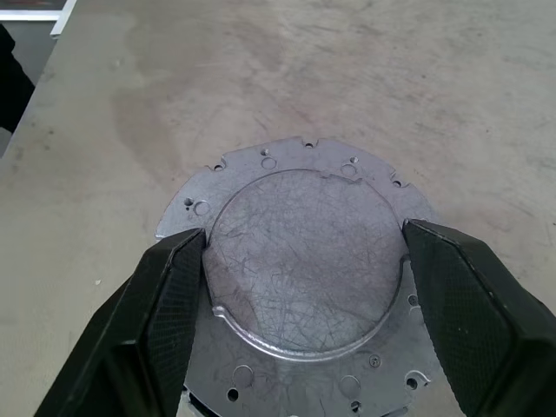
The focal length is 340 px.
(1) Measure the straight-line distance from pixel (135, 178) to pixel (244, 67).
A: 5.8 cm
B: 3.3 cm
C: 18.1 cm
D: 10.3 cm
Solution: D
(2) depth of pixel (161, 168)
A: 34.3 cm
B: 62.4 cm
C: 18.8 cm
D: 10.3 cm
Solution: C
(3) hey which is further back, pixel (198, 334) or pixel (244, 67)
A: pixel (244, 67)
B: pixel (198, 334)
Solution: A
(4) Would you say pixel (30, 305) or pixel (199, 358) is farther from the camera?
A: pixel (30, 305)
B: pixel (199, 358)
Solution: A
(5) Compute the depth of pixel (135, 178) in camera coordinates.
A: 7.4 cm
B: 11.7 cm
C: 4.7 cm
D: 18.5 cm
Solution: D
(6) From the camera, how far is pixel (78, 287)?
A: 15.2 cm
B: 21.5 cm
Solution: A
(7) How far would I have to move to get from pixel (30, 305) to pixel (199, 358) in a straight line?
A: 16.2 cm
B: 10.4 cm
Solution: B
